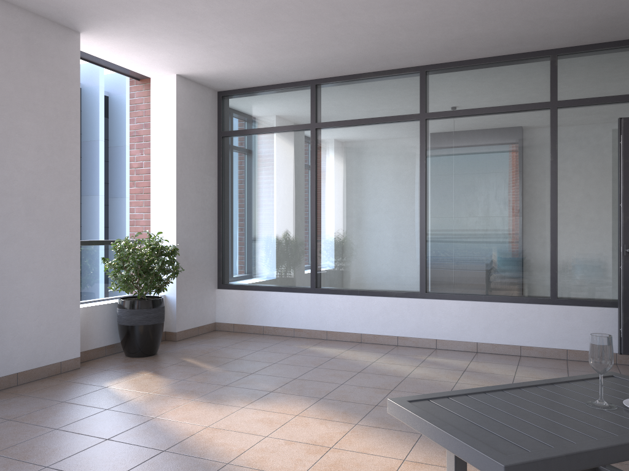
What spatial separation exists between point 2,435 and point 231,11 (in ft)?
10.9

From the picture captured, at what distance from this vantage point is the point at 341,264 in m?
5.99

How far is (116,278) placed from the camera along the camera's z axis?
4994mm

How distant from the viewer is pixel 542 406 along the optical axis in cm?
218

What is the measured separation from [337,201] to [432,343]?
1815 mm

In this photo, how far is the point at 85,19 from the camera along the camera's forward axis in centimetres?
442

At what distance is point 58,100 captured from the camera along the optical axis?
4.51 metres

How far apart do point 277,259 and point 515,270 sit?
8.49 feet

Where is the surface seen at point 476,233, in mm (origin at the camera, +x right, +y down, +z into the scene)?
(1607, -15, 5407)

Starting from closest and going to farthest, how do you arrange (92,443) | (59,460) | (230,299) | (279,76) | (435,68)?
(59,460), (92,443), (435,68), (279,76), (230,299)

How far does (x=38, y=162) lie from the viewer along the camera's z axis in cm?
433

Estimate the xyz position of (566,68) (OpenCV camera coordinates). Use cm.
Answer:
(234, -155, 508)

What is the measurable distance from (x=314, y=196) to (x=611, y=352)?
13.8 feet

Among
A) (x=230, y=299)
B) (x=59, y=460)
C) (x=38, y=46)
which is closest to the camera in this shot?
(x=59, y=460)

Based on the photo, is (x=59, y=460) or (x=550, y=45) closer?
(x=59, y=460)

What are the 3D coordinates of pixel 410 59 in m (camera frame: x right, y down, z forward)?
(0.95, -1.75, 5.40)

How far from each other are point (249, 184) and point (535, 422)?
16.2 feet

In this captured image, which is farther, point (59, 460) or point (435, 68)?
point (435, 68)

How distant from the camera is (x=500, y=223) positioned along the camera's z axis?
17.4 feet

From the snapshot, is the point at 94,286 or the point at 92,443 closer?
the point at 92,443

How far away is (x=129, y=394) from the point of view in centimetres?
393

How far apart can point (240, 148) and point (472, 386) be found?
12.6 ft

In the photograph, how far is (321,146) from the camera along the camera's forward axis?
6.09 m
